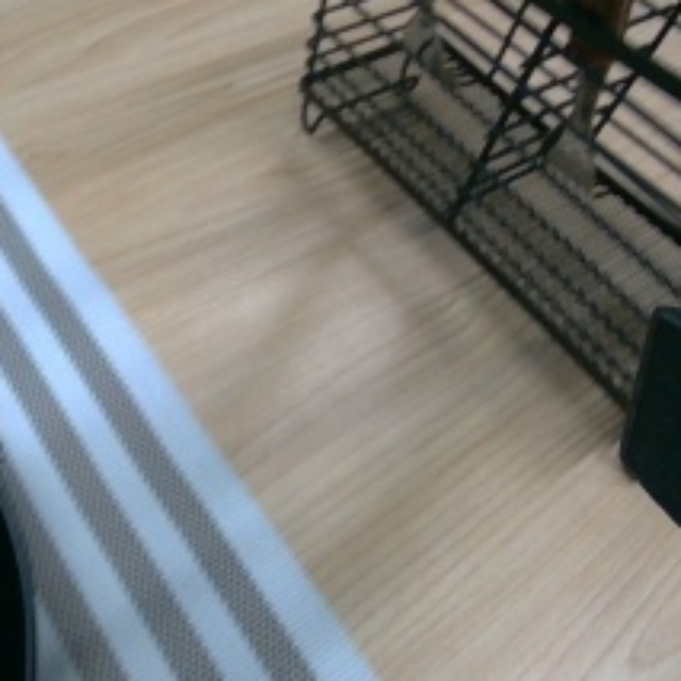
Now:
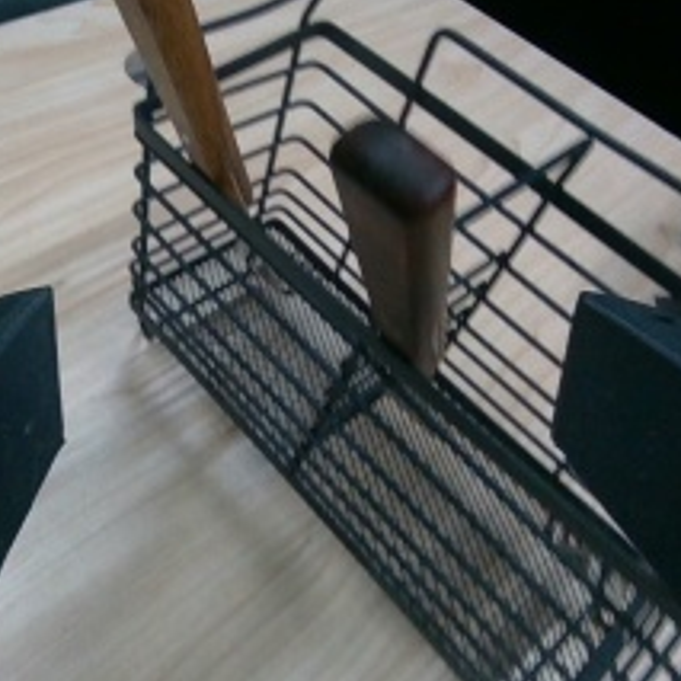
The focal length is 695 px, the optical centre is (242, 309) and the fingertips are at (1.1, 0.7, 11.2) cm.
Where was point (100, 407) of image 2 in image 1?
[265, 182]
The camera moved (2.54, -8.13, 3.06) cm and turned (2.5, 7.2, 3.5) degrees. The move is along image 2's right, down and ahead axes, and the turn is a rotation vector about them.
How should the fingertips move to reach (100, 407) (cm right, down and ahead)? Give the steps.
Match in image 1: (265, 182)
Lens distortion: small
With the camera's turn undone = (265, 182) rotated by (-2.5, -7.2, -3.5) degrees = (171, 214)
Shift in y = 214 - 407 = -193 px
Pixels from centre = 214 - 309 = -95 px
Depth = (focal length * move down - pixels from centre * move ahead) / shift = (695 * (-8.13) - (-95) * 3.06) / (-193) = (-5650.35 - (-290.7)) / (-193) = -5359.65 / (-193) = 27.8 cm
Right of the camera = (x - centre x) * depth / focal length = (100 - 242) * 27.8 / 695 = -5.7 cm
Down from the camera = (y - centre y) * depth / focal length = (407 - 309) * 27.8 / 695 = 3.9 cm
Offset = (right, down, depth) - fingertips = (-5.7, 3.9, 27.8) - (1.1, 0.7, 11.2) = (-6.8, 3.2, 16.6) cm
Is that point where the fingertips would close? no
